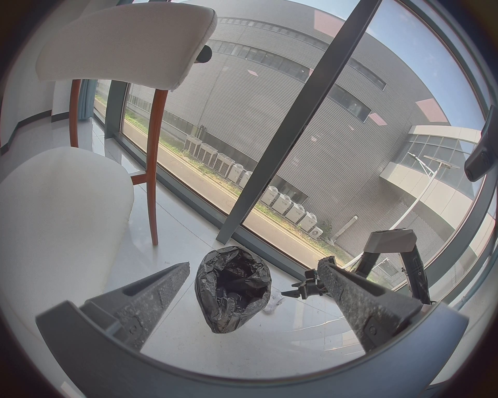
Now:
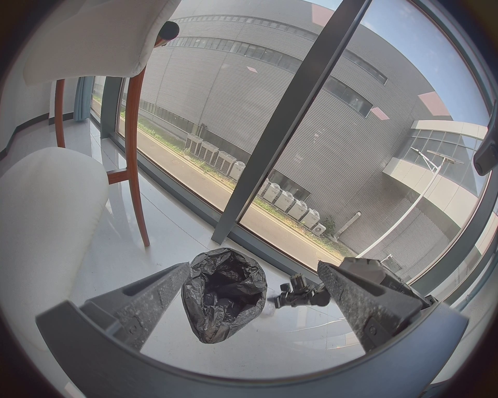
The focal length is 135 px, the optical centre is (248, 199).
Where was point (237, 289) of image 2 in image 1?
[245, 283]
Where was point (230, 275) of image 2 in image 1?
[236, 272]
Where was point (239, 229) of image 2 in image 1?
[242, 231]
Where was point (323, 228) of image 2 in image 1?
[320, 232]
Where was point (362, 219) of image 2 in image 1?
[358, 223]
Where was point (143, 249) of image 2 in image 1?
[149, 248]
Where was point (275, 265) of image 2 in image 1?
[276, 265]
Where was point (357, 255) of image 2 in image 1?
[353, 258]
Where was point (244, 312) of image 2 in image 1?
[252, 304]
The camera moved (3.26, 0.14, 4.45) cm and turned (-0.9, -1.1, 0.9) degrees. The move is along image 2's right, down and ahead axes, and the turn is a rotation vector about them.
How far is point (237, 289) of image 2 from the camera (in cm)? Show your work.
In image 1: (245, 283)
Lens distortion: too large to triangulate
Depth ≈ 34.2 cm
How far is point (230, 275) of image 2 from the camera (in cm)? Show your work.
In image 1: (236, 272)
Lens distortion: too large to triangulate
Depth ≈ 42.7 cm
